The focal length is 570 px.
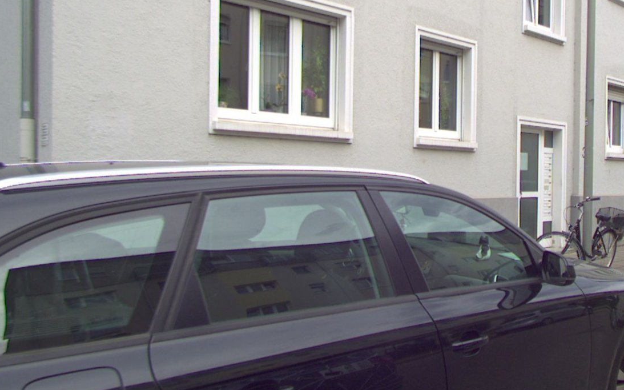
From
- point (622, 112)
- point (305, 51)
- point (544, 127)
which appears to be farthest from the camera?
point (622, 112)

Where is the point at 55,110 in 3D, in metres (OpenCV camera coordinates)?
(-2.19, -0.71, 5.24)

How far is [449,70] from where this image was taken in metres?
8.78

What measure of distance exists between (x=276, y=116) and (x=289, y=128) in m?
0.32

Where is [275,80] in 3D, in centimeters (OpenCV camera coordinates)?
(-43, -136, 707)

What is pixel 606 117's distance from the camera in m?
10.5

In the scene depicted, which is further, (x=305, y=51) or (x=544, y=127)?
(x=544, y=127)

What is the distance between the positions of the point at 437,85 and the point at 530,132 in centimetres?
280

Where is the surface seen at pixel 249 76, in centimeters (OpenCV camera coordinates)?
(-67, -128, 648)

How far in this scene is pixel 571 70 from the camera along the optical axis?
393 inches

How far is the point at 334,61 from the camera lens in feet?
23.2

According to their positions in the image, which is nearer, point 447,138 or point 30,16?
point 30,16

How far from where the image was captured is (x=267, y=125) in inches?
248

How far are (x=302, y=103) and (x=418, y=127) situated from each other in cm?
184

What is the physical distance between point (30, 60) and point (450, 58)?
18.9 feet

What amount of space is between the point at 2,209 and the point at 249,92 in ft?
17.0

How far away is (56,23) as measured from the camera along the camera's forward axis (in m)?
5.19

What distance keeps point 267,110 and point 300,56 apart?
0.79m

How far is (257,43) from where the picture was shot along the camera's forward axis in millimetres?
6517

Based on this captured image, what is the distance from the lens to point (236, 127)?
609 centimetres

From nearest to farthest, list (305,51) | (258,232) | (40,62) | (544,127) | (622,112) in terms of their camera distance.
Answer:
(258,232), (40,62), (305,51), (544,127), (622,112)

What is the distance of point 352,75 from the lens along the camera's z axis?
6977 mm

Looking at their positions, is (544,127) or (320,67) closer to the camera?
(320,67)
